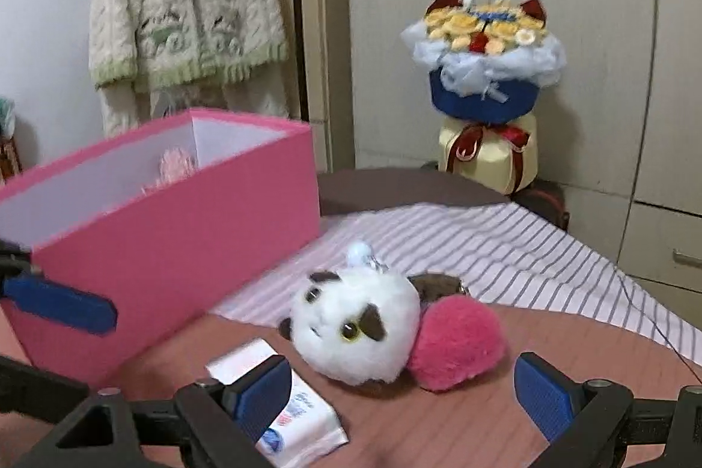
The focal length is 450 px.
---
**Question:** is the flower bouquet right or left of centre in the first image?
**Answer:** right

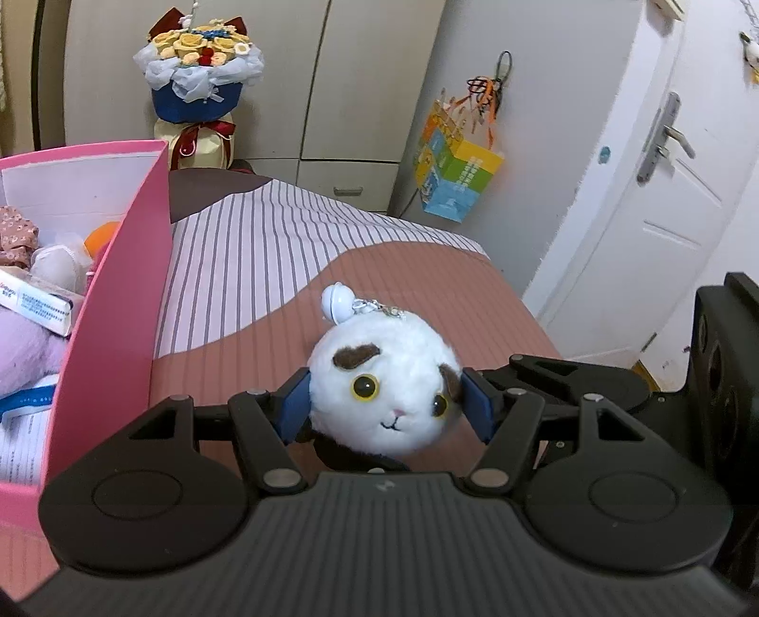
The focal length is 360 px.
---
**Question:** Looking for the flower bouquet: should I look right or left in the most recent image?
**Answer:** left

